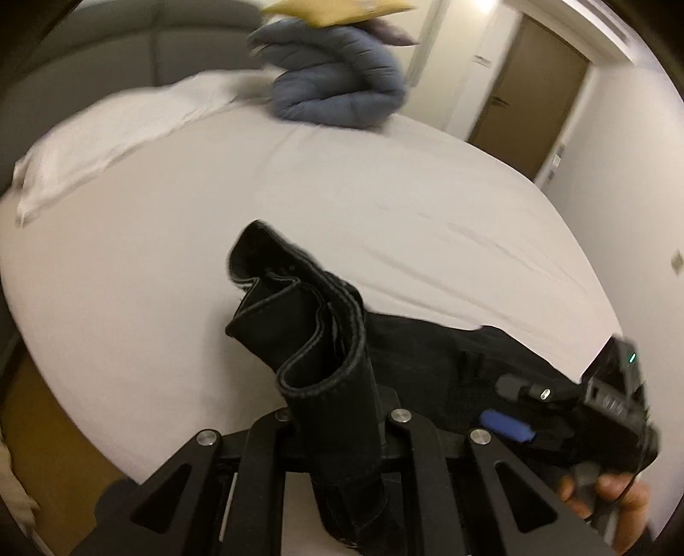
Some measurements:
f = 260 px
the spot at pixel (446, 285) observed depth: 13.6 in
white bed in frame: Yes
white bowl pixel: No white bowl in this image
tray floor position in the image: No tray floor visible
rolled blue-grey quilt (x, y): (337, 89)
